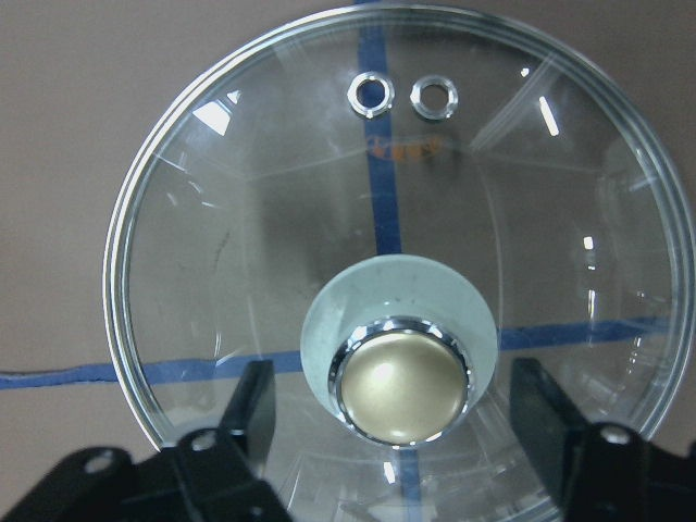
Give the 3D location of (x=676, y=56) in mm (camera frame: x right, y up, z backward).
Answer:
(119, 75, -188)

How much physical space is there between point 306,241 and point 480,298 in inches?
2.98

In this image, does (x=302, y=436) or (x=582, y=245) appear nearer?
(x=582, y=245)

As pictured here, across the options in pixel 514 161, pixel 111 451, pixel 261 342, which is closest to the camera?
pixel 111 451

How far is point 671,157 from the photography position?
0.198m

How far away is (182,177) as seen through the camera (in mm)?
204

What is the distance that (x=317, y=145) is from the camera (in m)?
0.199

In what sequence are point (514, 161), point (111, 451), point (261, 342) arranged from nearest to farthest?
point (111, 451)
point (514, 161)
point (261, 342)

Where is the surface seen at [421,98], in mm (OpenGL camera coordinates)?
(24, 61, -194)

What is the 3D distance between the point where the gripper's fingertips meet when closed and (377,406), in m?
0.013

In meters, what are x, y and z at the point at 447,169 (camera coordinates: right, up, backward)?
(0.036, 0.035, -0.200)

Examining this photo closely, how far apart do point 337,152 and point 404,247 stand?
0.046 metres

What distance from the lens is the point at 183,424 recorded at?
23.4cm

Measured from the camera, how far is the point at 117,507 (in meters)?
0.093

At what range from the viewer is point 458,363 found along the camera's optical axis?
0.477 ft

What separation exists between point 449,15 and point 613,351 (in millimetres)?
154

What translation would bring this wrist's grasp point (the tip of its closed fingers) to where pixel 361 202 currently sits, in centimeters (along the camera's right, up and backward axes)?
(-1.0, 6.1, -4.5)

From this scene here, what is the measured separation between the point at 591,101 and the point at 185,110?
0.155 meters

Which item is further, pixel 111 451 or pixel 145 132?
pixel 145 132

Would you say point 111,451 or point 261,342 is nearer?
point 111,451

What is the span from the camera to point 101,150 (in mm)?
202

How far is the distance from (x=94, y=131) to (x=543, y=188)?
17.9 centimetres

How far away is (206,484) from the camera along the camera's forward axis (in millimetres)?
89

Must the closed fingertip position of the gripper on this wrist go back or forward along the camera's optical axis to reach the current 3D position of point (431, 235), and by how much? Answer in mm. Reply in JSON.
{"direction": "forward", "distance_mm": 48}

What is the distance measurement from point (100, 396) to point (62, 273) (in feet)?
0.194

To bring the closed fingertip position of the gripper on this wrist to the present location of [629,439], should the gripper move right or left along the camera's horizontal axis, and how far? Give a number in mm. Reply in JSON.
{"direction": "right", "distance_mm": 44}

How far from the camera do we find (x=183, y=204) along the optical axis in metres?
0.207
